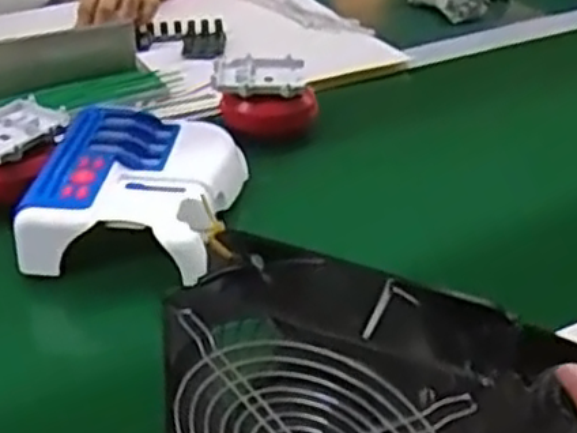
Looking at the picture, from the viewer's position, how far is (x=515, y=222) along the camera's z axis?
1036mm

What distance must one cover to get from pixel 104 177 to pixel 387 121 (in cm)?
41.5

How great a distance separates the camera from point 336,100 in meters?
0.94

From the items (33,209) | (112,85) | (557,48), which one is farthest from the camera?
(557,48)

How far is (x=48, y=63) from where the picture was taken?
85.2 centimetres

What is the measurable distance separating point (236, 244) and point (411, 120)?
1.935 feet

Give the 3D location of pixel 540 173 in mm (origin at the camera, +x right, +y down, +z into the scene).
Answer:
(288, -49, 1034)

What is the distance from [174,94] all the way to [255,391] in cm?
50.5

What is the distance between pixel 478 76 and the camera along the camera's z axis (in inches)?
39.28

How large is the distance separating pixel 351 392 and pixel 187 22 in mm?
704

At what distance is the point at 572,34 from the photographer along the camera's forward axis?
3.243 ft

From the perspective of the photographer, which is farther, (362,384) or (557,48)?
(557,48)

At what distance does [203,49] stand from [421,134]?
0.26 m

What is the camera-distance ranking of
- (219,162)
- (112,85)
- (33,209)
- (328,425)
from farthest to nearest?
(112,85)
(219,162)
(33,209)
(328,425)

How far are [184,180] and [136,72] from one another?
267 millimetres

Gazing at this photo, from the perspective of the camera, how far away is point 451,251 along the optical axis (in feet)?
3.35

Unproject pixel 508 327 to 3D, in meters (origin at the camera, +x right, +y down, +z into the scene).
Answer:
(0.096, 0.049, 0.399)

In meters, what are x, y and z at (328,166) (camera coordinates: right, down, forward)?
(0.042, -0.052, 0.934)

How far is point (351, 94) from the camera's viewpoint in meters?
0.95

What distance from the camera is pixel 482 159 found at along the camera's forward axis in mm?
1022

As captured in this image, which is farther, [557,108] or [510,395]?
[557,108]

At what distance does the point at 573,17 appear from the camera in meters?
0.99

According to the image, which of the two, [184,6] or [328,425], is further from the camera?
[184,6]
